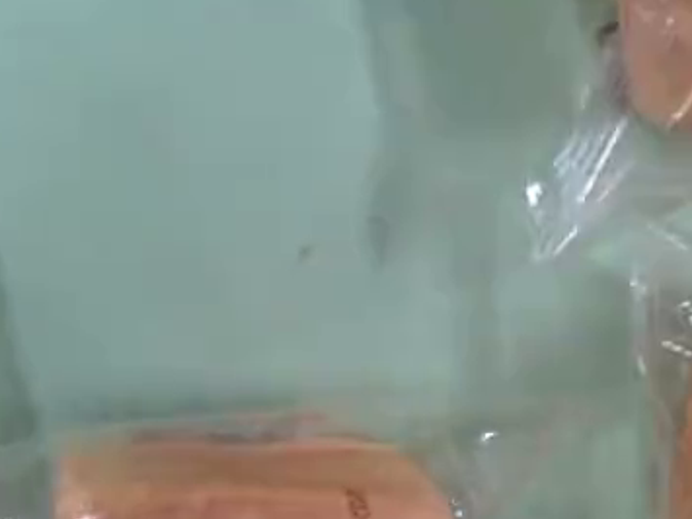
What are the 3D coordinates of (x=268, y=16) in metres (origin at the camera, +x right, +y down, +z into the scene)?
(-0.015, -0.046, 0.152)

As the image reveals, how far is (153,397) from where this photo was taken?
162 millimetres

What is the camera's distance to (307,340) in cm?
16.2

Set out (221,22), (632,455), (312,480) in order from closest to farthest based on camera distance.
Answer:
(312,480)
(221,22)
(632,455)

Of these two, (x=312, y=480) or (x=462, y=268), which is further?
(x=462, y=268)

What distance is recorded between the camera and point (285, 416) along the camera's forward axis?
16.5 centimetres

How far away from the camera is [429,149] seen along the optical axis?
158mm

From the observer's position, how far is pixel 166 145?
154mm

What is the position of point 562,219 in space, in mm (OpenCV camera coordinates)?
(46, -8, 162)

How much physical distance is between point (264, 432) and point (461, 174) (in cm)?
7.0

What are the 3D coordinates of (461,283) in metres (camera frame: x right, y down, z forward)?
(0.025, 0.005, 0.163)

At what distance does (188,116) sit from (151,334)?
0.045 m

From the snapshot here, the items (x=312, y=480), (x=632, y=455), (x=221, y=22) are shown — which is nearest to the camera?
(x=312, y=480)

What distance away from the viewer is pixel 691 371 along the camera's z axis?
16.7cm

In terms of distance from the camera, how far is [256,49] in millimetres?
152

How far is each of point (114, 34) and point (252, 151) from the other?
1.32 inches

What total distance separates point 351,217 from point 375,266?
0.037 ft

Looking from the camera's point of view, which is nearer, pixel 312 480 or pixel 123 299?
pixel 312 480

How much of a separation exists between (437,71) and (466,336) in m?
0.056

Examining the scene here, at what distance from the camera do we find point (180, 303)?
15.9cm

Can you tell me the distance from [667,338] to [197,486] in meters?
0.109

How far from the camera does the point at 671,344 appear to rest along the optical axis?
16.7 cm

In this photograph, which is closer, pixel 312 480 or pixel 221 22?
pixel 312 480
